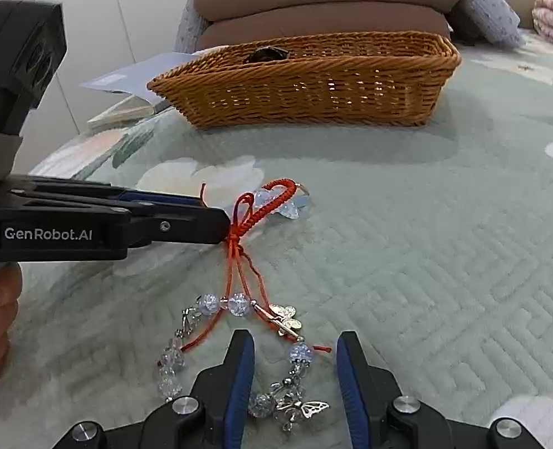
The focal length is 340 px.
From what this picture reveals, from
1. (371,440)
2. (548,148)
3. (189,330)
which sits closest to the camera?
(371,440)

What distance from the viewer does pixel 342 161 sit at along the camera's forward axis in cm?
23.1

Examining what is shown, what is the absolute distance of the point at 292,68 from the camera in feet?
0.79

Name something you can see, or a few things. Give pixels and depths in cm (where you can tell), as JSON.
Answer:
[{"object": "crystal bead bracelet", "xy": [238, 305]}, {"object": "pale green quilted bedspread", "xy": [491, 285], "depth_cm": 12.5}]

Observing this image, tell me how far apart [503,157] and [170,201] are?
22.7 centimetres

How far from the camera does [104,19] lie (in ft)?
3.69

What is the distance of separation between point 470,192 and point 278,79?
169mm

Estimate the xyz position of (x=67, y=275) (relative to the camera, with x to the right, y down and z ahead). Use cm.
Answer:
(-13.7, 3.0, 19.1)

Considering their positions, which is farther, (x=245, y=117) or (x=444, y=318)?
(x=245, y=117)

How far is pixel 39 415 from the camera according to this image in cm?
11.3

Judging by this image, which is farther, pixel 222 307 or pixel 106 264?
pixel 106 264

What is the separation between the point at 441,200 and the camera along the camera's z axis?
0.18m

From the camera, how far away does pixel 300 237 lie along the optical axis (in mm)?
174

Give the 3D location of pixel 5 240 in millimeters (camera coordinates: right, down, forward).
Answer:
(-91, 3, 88)

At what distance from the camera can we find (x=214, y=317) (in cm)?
14.3

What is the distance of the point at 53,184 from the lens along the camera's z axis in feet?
0.52

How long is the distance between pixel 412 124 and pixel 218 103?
0.571 ft

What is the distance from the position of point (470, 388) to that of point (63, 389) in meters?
0.17
